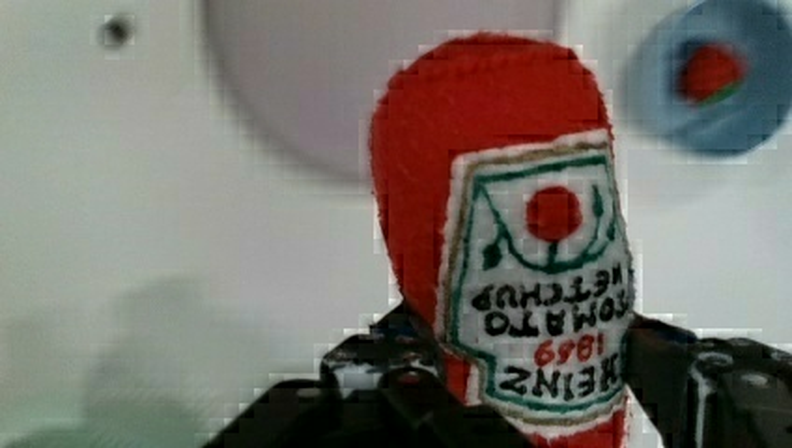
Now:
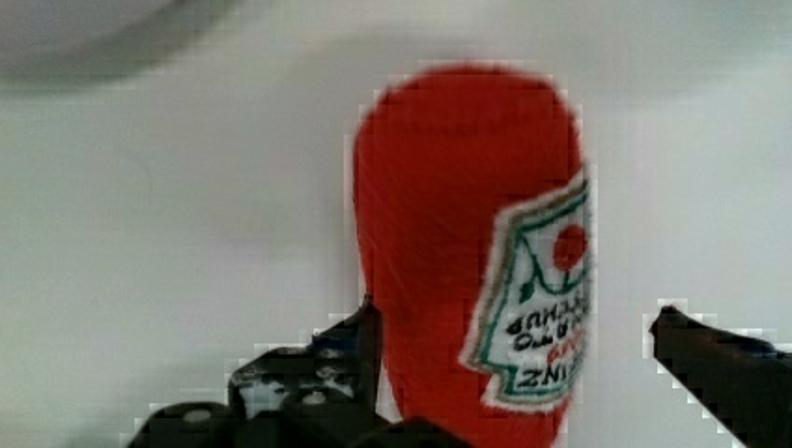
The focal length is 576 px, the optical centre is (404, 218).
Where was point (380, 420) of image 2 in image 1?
on the gripper
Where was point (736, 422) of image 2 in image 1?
on the gripper
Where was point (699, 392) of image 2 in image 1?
on the gripper
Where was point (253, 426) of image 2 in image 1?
on the gripper
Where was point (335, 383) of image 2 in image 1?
on the gripper
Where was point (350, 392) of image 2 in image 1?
on the gripper
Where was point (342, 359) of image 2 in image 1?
on the gripper
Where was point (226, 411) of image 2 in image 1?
on the gripper
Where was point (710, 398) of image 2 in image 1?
on the gripper
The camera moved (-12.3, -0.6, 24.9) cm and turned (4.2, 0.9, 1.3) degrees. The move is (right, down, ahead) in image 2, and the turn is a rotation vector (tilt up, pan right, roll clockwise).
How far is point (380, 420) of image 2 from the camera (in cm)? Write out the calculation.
Match in image 1: it moves with the camera, so can't triangulate
Estimated depth ≈ 9.6 cm
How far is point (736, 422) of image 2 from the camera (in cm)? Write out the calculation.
Match in image 1: it moves with the camera, so can't triangulate
Estimated depth ≈ 13.1 cm
